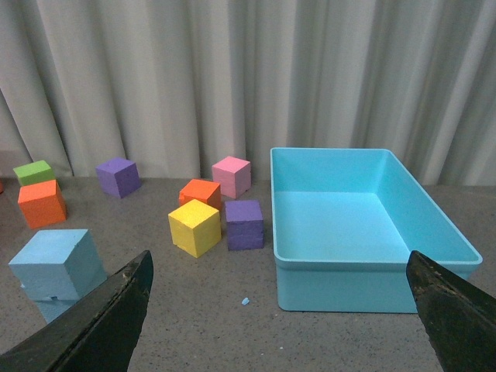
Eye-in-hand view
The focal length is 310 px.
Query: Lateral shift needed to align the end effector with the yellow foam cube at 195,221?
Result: About 90 millimetres to the left.
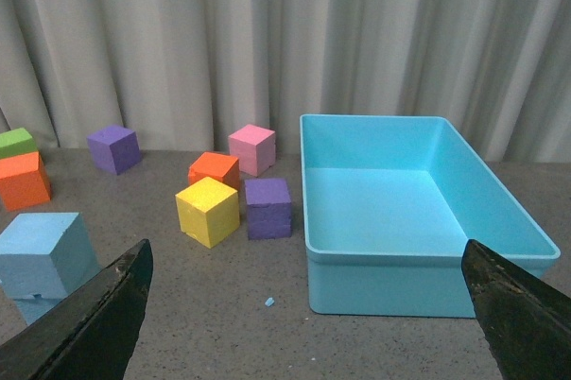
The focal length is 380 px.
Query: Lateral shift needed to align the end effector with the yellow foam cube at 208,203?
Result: About 86 millimetres to the left.
